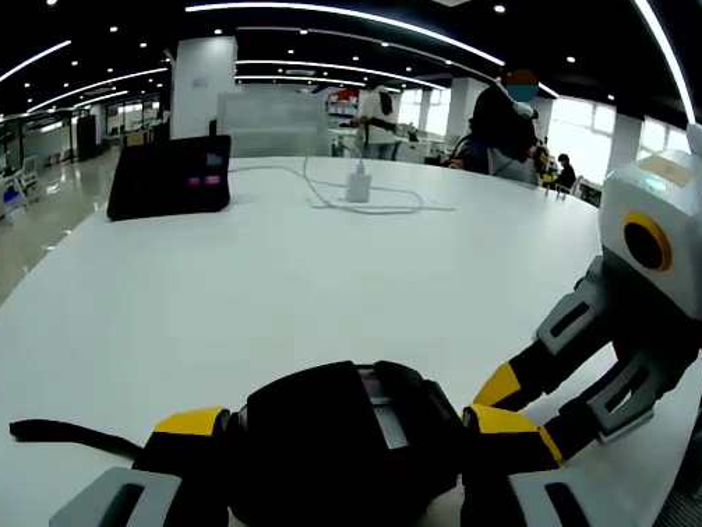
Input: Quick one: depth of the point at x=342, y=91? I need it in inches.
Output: 210.0 inches
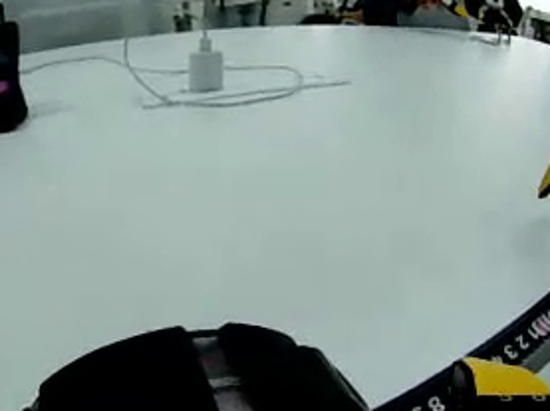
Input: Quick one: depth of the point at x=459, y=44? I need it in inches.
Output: 42.7 inches
